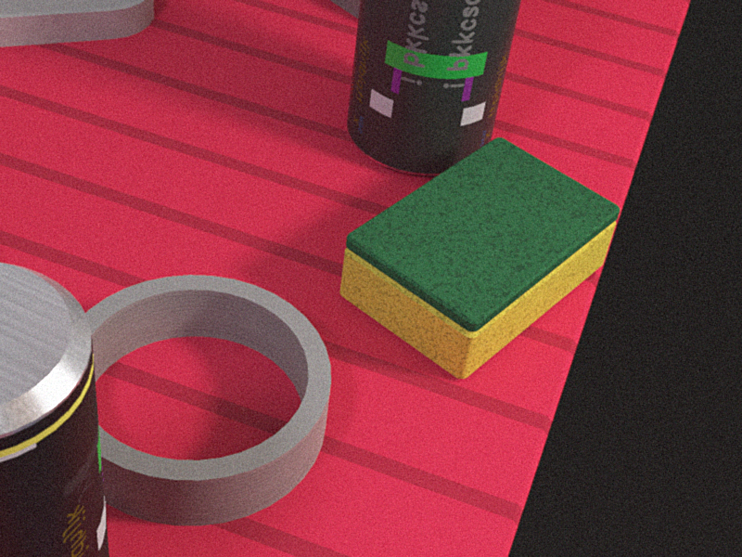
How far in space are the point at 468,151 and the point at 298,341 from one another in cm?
14.7

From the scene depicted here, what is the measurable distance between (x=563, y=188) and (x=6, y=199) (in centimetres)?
22.5

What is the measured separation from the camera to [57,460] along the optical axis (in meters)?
0.255

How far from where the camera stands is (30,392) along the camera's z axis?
0.241 meters

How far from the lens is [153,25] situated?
0.589m

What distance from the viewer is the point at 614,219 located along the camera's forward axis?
470 mm

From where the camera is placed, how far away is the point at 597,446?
1.560 m

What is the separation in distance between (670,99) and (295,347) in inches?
74.35

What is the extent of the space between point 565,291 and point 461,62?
101 millimetres

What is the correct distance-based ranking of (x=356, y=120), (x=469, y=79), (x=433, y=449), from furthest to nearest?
(x=356, y=120), (x=469, y=79), (x=433, y=449)

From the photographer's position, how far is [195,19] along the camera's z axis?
597 mm

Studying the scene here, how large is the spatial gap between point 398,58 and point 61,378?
27.0cm

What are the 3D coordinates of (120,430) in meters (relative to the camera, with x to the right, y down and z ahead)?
(-0.085, 0.052, 0.404)

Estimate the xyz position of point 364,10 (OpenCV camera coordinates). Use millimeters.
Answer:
(-2, -110, 487)

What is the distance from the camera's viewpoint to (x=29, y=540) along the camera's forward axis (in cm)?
26.4

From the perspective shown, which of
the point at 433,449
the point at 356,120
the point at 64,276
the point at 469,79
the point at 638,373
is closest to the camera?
the point at 433,449

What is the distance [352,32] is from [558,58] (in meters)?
0.106

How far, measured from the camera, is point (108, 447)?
36.9 centimetres

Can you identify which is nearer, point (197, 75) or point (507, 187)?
point (507, 187)

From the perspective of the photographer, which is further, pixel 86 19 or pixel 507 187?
pixel 86 19

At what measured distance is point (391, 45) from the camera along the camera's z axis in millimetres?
480

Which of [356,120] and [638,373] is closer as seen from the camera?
[356,120]

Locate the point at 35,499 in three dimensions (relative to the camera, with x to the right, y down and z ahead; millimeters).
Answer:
(-72, 48, 257)
